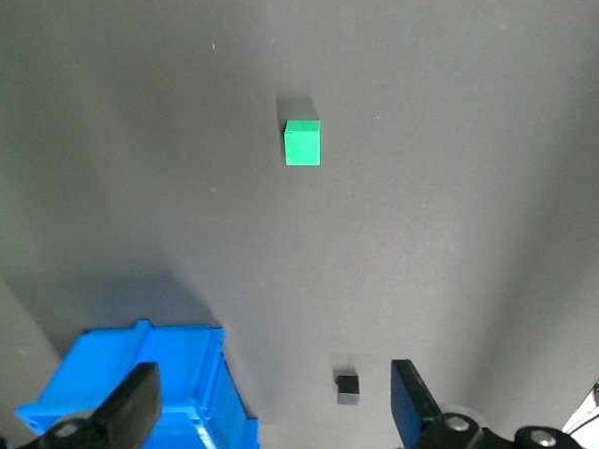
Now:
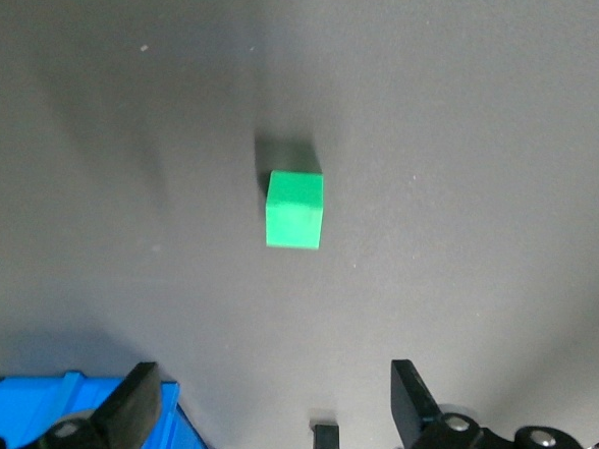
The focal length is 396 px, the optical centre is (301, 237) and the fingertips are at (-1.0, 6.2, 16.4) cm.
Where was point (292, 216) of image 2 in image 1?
[301, 140]
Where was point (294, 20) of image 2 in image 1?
[286, 14]
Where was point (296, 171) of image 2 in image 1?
[302, 119]
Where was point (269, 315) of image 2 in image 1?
[292, 246]
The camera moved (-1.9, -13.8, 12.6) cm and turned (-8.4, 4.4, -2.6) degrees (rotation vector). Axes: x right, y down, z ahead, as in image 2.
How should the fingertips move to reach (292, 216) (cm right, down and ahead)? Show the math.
Same point in image 1: (301, 140)
Lens distortion: small
With the camera's turn undone = (301, 140) rotated by (8.4, -4.4, 2.6) degrees = (276, 75)
Parallax in y = 75 - 216 = -141 px
Pixels from centre = 75 - 237 = -162 px
Depth = (focal length * move down - pixels from centre * move ahead) / parallax = (396 * (-13.8) - (-162) * 12.6) / (-141) = (-5464.8 - (-2041.2)) / (-141) = -3423.6 / (-141) = 24.3 cm
Right of the camera = (x - centre x) * depth / focal length = (292 - 301) * 24.3 / 396 = -0.6 cm
Down from the camera = (y - centre y) * depth / focal length = (216 - 237) * 24.3 / 396 = -1.3 cm
From the fingertips = (right, down, depth) - fingertips = (-0.6, -1.3, 24.3) - (-1.0, 6.2, 16.4) = (0.4, -7.5, 7.9) cm
Between the fingers? no
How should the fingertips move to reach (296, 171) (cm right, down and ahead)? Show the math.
Same point in image 1: (302, 119)
Lens distortion: small
With the camera's turn undone = (302, 119) rotated by (8.4, -4.4, 2.6) degrees = (278, 52)
Parallax in y = 52 - 171 = -119 px
Pixels from centre = 52 - 237 = -185 px
Depth = (focal length * move down - pixels from centre * move ahead) / parallax = (396 * (-13.8) - (-185) * 12.6) / (-119) = (-5464.8 - (-2331)) / (-119) = -3133.8 / (-119) = 26.3 cm
Right of the camera = (x - centre x) * depth / focal length = (296 - 301) * 26.3 / 396 = -0.3 cm
Down from the camera = (y - centre y) * depth / focal length = (171 - 237) * 26.3 / 396 = -4.4 cm
From the fingertips = (right, down, depth) - fingertips = (-0.3, -4.4, 26.3) - (-1.0, 6.2, 16.4) = (0.7, -10.6, 9.9) cm
Between the fingers? no
